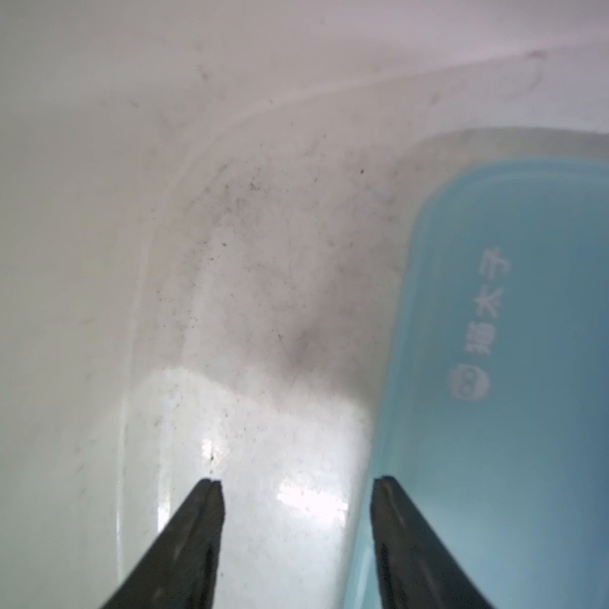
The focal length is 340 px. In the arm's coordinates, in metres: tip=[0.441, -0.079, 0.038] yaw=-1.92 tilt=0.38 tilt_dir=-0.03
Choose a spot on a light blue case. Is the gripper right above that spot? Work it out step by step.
Light blue case: pixel (570, 271)
Where the gripper would land: (309, 442)
Offset right in the image: about 0.075 m
Offset up in the image: about 0.058 m
Image right, in the arm's axes = (cos(yaw), sin(yaw)) = (cos(-1.92), sin(-1.92)) = (-0.342, -0.940)
Image up, in the arm's axes = (-sin(yaw), cos(yaw)) = (0.940, -0.342)
Move = offset right * image right + offset up * image up = 0.075 * (-0.342, -0.940) + 0.058 * (0.940, -0.342) = (0.029, -0.090) m
Target = tip + move = (0.441, -0.079) + (0.029, -0.090) = (0.470, -0.169) m
Length of the move = sqrt(0.029^2 + (-0.090)^2) = 0.095 m
Lined up (within 0.02 m)? 0.095 >= 0.02, so no
